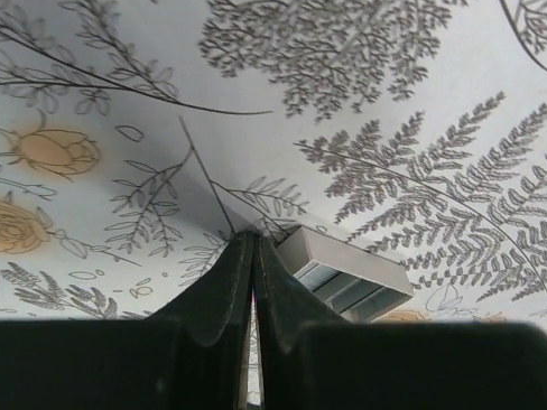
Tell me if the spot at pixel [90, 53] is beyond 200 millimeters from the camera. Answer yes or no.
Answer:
no
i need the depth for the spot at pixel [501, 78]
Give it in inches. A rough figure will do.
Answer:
4
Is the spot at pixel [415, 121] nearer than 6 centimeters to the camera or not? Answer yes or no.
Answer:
no
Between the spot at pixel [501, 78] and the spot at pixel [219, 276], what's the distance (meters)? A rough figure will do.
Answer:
0.08
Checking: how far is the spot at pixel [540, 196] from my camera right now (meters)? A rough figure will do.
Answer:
0.15
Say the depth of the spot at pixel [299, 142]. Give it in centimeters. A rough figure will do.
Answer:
12
